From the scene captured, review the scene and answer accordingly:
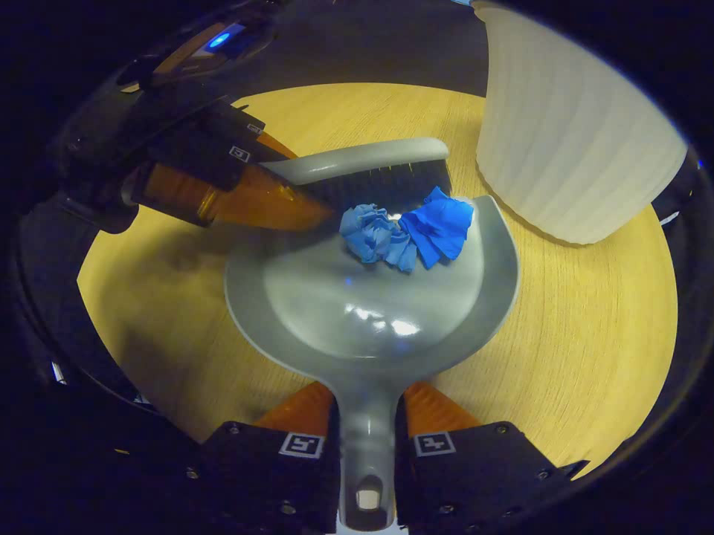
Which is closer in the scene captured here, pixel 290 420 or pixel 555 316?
pixel 290 420

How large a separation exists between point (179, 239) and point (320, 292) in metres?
0.226

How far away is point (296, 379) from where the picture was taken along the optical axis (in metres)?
0.166

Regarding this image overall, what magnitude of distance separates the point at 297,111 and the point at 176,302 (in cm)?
39.8

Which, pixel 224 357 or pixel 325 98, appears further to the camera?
pixel 325 98

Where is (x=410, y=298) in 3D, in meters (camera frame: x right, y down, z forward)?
(0.037, 0.025, 0.162)

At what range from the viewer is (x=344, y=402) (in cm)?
10.4

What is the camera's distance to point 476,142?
249 mm

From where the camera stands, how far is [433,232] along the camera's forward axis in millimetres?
165

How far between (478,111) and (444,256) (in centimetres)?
36.1

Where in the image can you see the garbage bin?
(576,141)

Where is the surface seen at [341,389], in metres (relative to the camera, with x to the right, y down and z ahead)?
(-0.009, 0.075, 0.113)

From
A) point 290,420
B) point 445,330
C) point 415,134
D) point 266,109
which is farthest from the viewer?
point 266,109

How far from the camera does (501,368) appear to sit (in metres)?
0.144

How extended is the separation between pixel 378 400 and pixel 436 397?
31 millimetres

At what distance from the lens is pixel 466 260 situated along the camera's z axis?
16.5 cm

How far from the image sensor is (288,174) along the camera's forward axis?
13.9 cm

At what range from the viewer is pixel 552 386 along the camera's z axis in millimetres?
125
